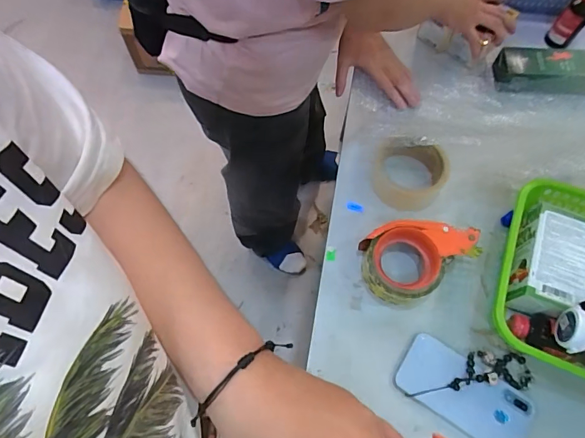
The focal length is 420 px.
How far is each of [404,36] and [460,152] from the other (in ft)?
0.771

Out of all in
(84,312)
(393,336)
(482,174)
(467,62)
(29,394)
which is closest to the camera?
(29,394)

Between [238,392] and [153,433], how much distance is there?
0.048 meters

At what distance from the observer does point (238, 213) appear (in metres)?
1.005

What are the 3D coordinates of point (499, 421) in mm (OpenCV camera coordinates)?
(240, 235, 486)

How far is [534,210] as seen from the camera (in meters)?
0.546

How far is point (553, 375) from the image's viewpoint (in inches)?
20.09

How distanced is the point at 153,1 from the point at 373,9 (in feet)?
1.035

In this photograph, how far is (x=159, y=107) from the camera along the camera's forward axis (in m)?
1.643

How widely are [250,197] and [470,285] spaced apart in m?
0.461

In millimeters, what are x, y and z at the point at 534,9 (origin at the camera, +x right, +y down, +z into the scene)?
(424, -367, 735)

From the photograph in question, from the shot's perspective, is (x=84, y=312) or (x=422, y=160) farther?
(x=422, y=160)

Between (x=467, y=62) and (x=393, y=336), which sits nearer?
(x=393, y=336)

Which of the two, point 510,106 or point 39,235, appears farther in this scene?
point 510,106

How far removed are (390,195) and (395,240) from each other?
8.5 cm

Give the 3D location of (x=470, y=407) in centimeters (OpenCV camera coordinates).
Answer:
(20.8, 22.0, 49.0)

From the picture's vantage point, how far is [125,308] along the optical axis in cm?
19.9

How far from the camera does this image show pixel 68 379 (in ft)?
0.532

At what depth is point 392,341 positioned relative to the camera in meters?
0.521

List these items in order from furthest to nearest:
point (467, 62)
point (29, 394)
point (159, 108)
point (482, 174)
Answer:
1. point (159, 108)
2. point (467, 62)
3. point (482, 174)
4. point (29, 394)

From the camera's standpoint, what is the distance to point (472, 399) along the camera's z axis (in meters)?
0.493

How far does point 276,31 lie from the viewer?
473 mm

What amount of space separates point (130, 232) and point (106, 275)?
8.9 centimetres
